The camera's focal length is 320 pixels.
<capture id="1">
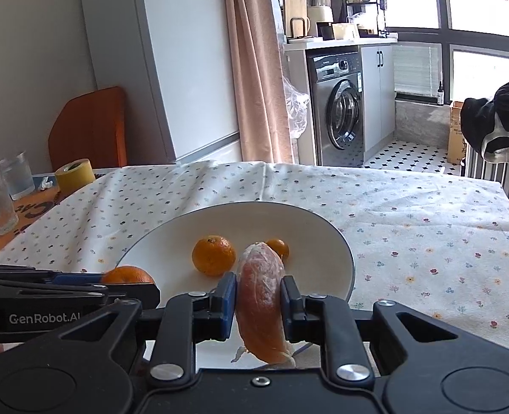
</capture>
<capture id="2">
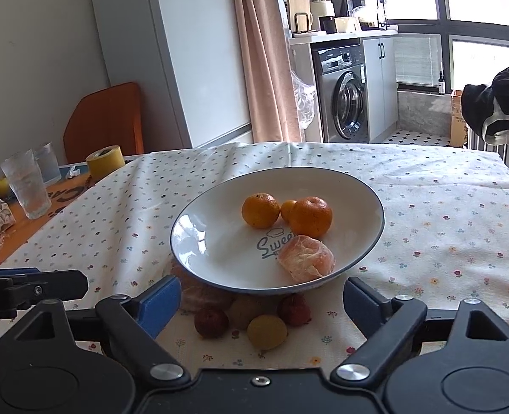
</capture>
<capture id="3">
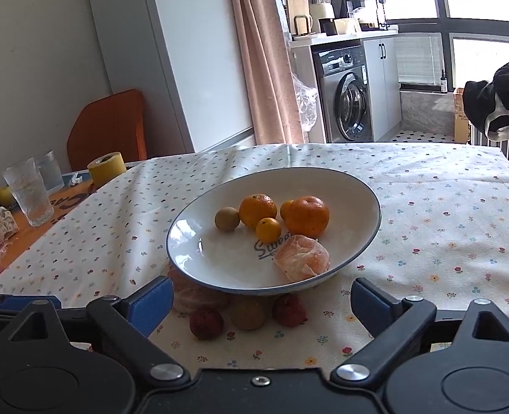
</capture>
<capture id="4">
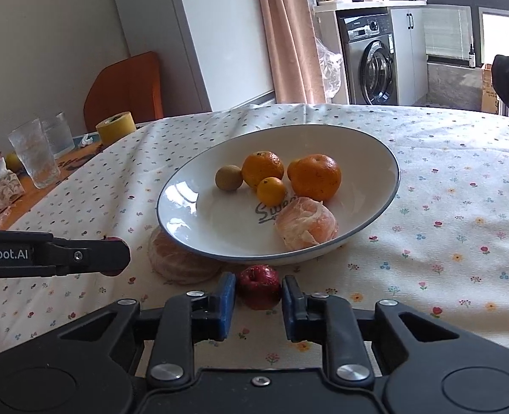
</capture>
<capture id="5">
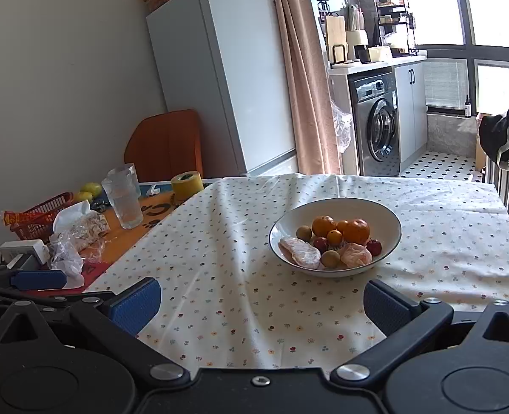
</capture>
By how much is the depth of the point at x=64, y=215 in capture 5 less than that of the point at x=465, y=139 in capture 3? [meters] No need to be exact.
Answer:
1.3m
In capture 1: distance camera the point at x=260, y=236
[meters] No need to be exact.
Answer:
0.3m
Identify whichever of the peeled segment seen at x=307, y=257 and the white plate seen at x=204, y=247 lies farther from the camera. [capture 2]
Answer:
the white plate
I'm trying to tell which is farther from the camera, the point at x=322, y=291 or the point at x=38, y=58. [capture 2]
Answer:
the point at x=38, y=58
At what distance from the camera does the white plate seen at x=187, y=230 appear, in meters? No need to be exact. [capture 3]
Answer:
0.3m
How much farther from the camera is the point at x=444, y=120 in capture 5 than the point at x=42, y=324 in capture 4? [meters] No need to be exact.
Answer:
2.3m
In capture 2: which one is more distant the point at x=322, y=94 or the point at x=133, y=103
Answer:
the point at x=322, y=94
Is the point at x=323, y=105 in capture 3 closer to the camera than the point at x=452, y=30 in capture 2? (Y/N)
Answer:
Y
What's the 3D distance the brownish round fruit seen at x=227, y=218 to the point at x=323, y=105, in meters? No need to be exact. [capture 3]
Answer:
1.5m
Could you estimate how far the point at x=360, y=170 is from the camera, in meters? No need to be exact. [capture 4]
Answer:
0.3m
